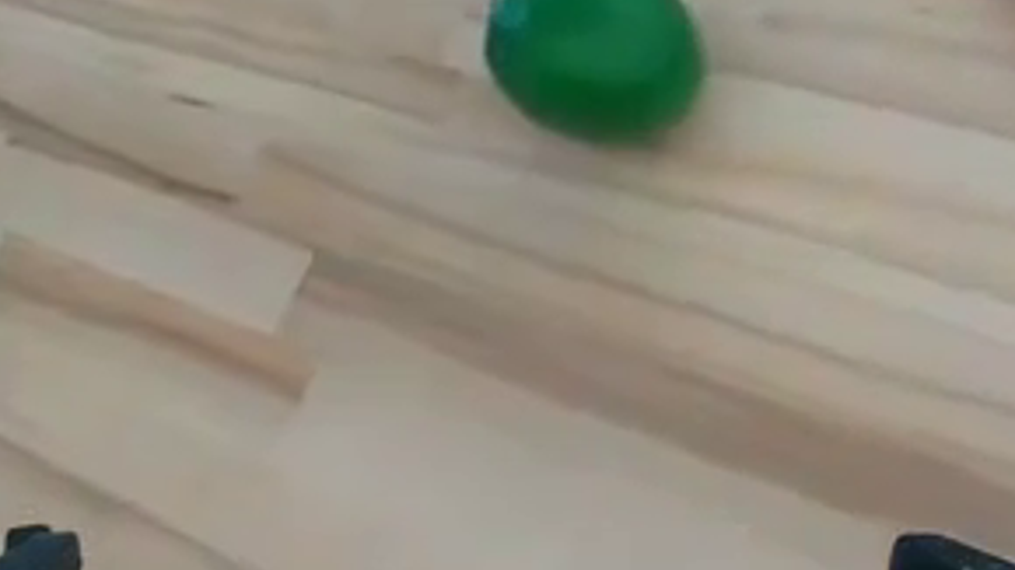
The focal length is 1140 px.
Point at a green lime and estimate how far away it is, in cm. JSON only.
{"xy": [589, 36], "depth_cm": 41.3}
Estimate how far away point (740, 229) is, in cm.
42.6
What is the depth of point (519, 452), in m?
0.438
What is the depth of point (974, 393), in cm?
38.0
